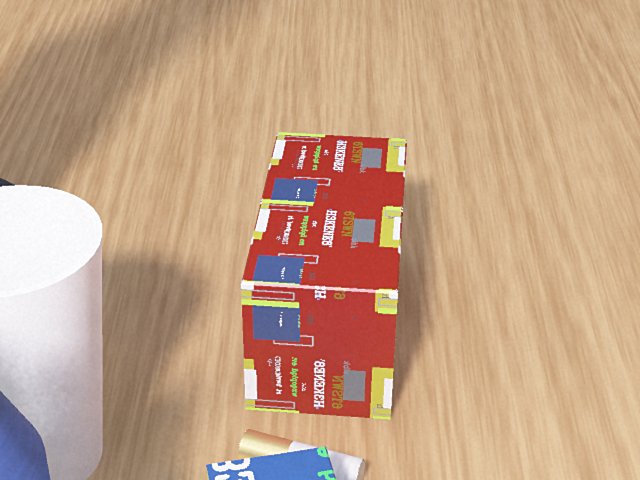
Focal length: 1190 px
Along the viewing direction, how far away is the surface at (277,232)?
About 50.4 centimeters.
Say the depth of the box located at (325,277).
About 47.8 centimeters.
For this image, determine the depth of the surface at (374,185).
About 53.4 centimeters.
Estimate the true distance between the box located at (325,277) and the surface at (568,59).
About 37.8 centimeters.
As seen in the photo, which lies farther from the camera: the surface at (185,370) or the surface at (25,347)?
The surface at (185,370).
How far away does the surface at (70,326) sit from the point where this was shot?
About 42.6 centimeters.
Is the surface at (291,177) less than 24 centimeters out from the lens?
Nope.
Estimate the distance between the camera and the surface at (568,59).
About 79.1 centimeters.
